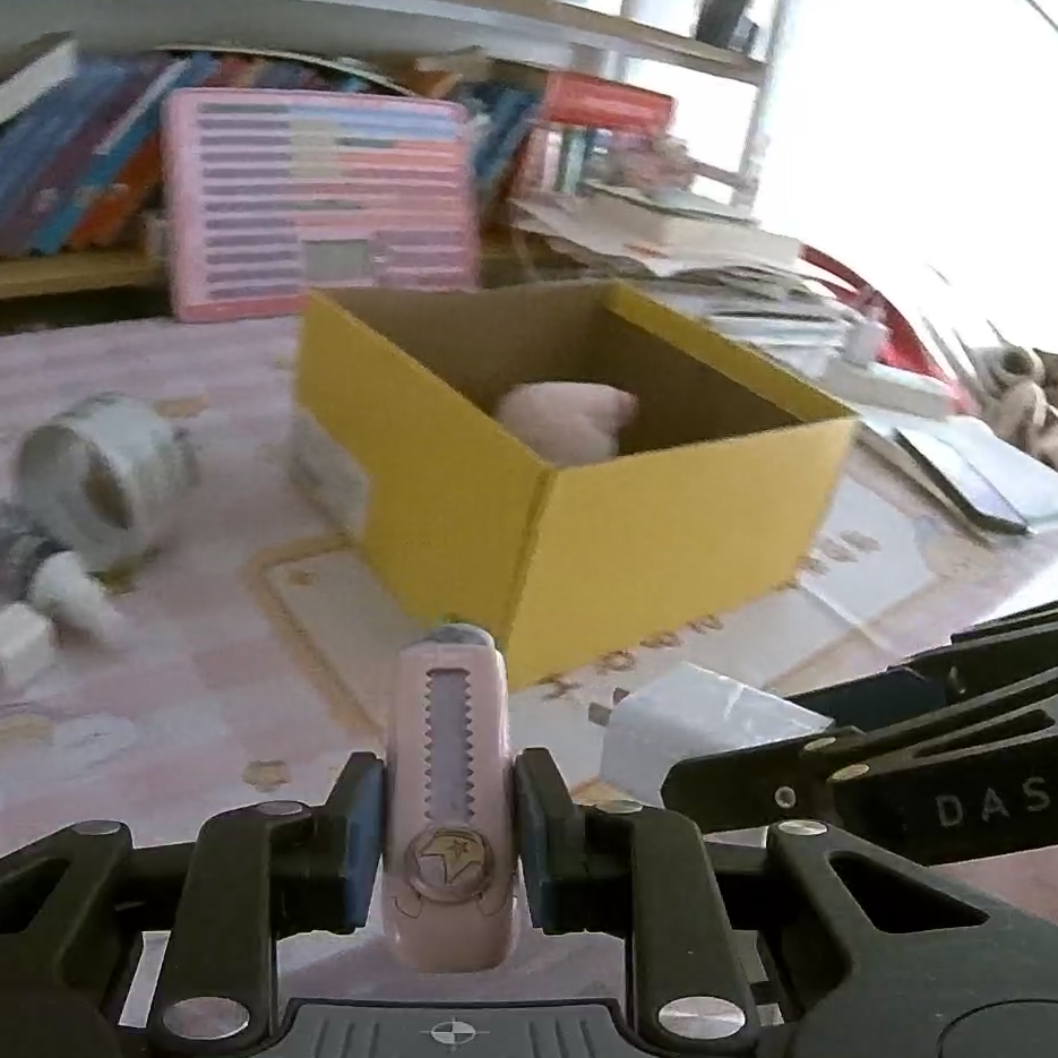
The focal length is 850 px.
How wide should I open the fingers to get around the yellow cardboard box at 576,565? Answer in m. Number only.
0.296
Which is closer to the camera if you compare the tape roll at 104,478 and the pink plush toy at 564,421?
tape roll
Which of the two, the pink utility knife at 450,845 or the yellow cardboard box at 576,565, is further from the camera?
yellow cardboard box
